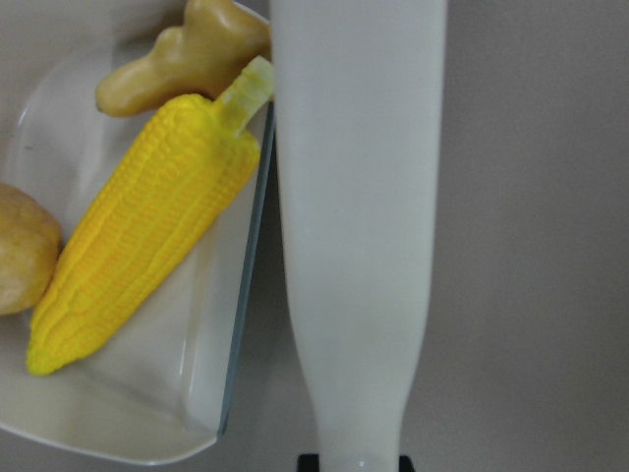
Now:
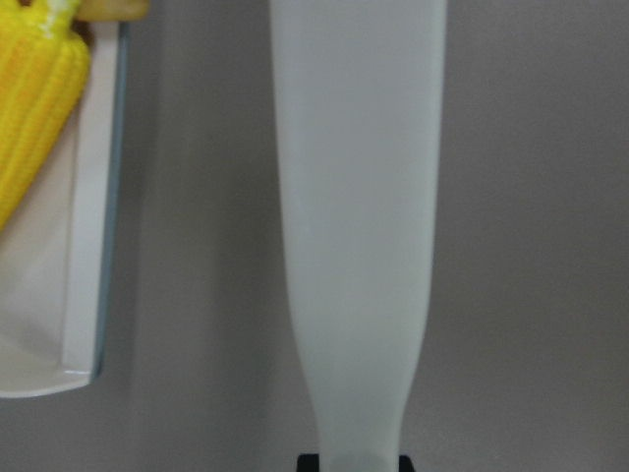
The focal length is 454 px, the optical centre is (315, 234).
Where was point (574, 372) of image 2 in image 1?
out of view
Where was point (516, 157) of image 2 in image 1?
out of view
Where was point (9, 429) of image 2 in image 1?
out of view
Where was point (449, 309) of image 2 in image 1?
[612, 386]
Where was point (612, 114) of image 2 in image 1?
out of view
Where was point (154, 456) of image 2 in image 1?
out of view
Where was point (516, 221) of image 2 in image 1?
out of view
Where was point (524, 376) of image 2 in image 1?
out of view
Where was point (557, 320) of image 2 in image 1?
out of view
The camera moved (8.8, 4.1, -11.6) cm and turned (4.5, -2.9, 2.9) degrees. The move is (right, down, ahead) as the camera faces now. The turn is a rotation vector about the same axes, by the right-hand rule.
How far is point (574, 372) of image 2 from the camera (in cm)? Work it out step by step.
In image 1: out of view, so can't triangulate
Depth by eye ≈ 36.5 cm
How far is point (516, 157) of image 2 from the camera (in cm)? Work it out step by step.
In image 1: out of view, so can't triangulate
Depth by eye ≈ 34.7 cm
